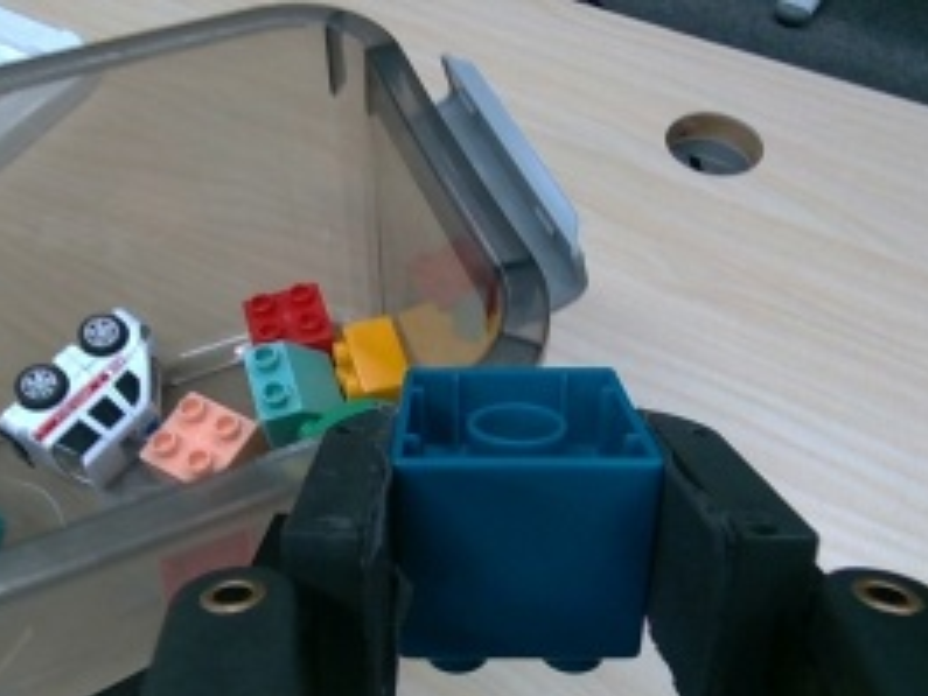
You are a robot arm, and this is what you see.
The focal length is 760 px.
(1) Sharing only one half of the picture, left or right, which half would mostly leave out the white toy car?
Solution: right
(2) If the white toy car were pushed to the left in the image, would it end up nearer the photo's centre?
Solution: no
